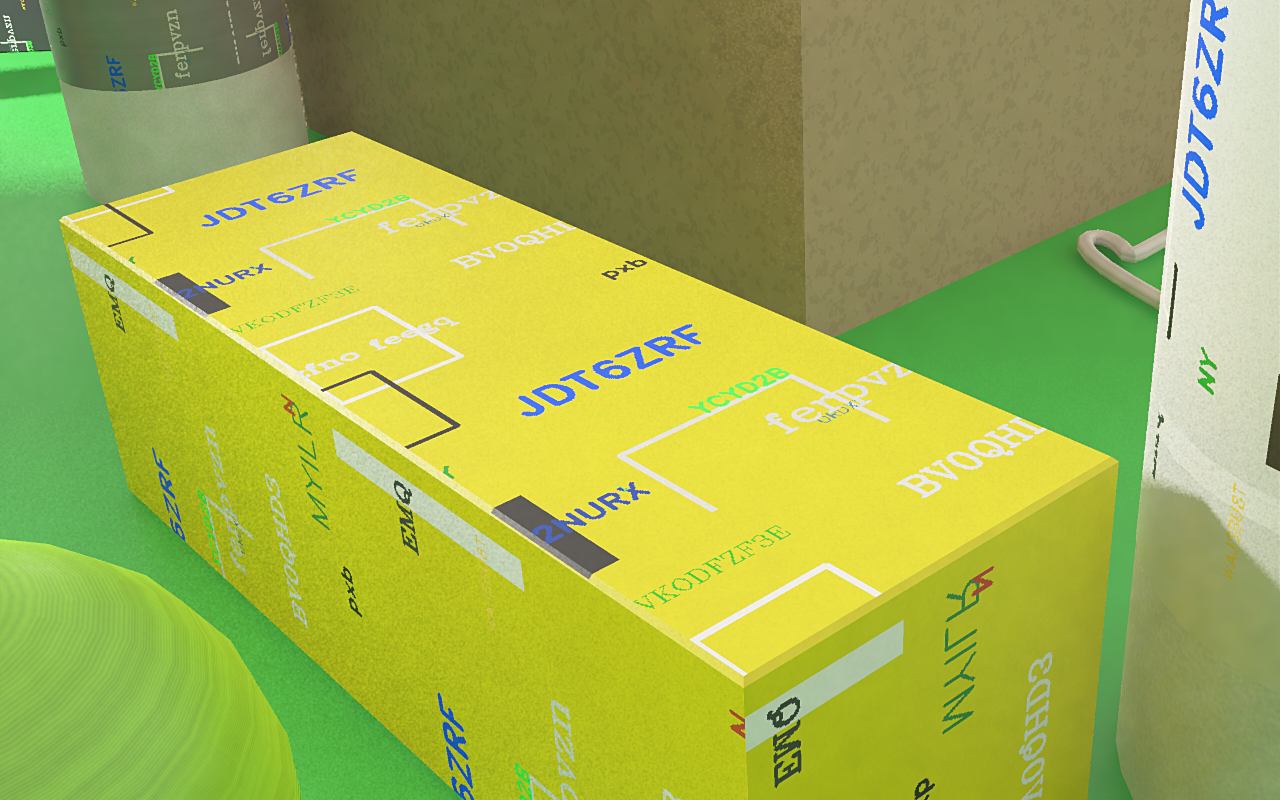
The box at column 592, row 498 sits 21.3 cm from the camera.
The z-distance from the camera to the point at column 1137, row 459 is 33.7 cm.
The distance from the camera to the point at column 965, row 561 is 19.8 cm.
The point at column 526, row 443 has a depth from the camera of 22.7 cm.
Of the point at column 330, row 88 and the point at column 503, row 735, the one farther from the camera is the point at column 330, row 88.
